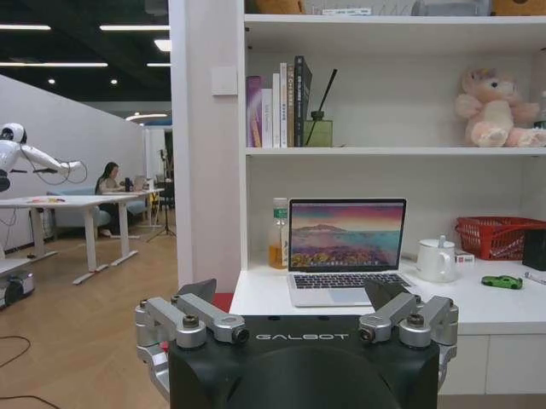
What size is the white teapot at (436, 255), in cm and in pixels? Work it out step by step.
True size ~ 11.1 cm
Edges: (436, 239), (436, 282)
Size in pixels = 282 - 239 = 43 px
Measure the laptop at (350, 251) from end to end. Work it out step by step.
True size ~ 29.5 cm
Edges: (288, 253), (399, 251)
Size in pixels = sqrt((399 - 288)**2 + (253 - 251)**2) = 111 px
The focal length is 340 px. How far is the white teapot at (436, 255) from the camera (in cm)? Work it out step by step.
Distance = focal length * true size / size in pixels = 340 * 11.1 / 43 = 87.8 cm
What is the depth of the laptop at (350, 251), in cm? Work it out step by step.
Distance = focal length * true size / size in pixels = 340 * 29.5 / 111 = 90.4 cm
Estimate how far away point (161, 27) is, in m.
5.734
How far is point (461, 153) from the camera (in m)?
0.924
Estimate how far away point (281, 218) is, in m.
0.965
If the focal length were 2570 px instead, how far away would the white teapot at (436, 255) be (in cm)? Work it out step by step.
Distance = focal length * true size / size in pixels = 2570 * 11.1 / 43 = 663.4 cm
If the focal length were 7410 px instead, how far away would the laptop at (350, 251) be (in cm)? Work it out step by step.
Distance = focal length * true size / size in pixels = 7410 * 29.5 / 111 = 1969.3 cm
